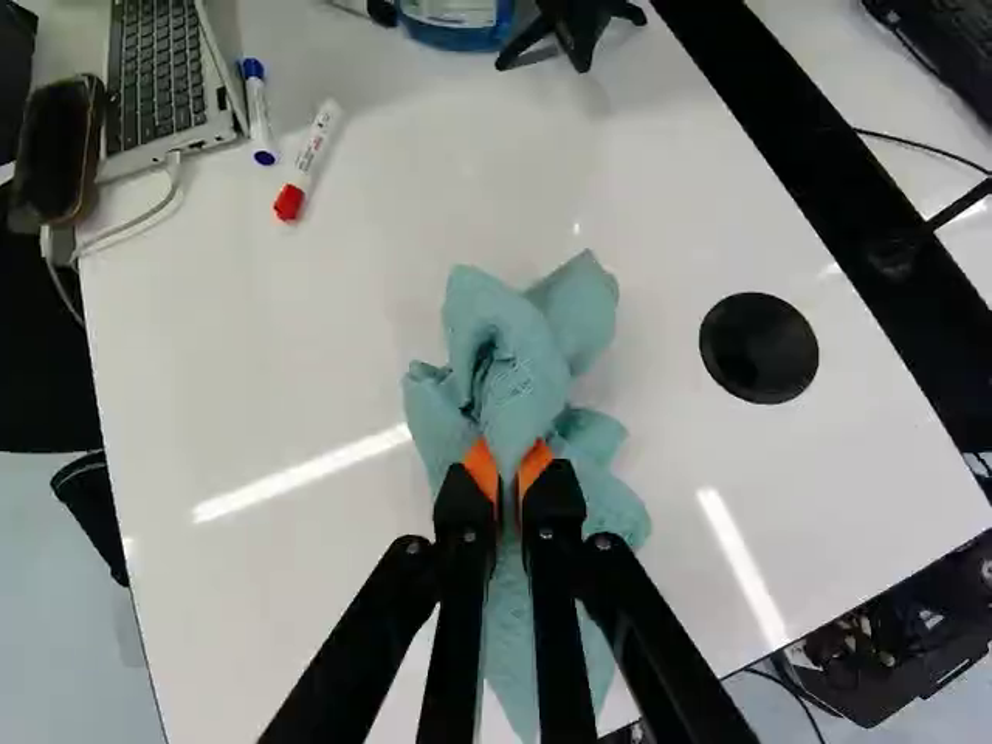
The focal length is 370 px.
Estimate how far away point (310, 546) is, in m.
0.267
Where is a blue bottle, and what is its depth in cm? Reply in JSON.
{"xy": [458, 20], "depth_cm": 32.9}
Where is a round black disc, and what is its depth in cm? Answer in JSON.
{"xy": [758, 349], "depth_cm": 28.3}
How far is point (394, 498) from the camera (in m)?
0.272
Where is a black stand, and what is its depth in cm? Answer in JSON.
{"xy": [572, 28], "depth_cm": 27.8}
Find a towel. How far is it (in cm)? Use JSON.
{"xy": [526, 361], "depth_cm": 15.2}
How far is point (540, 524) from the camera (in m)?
0.120
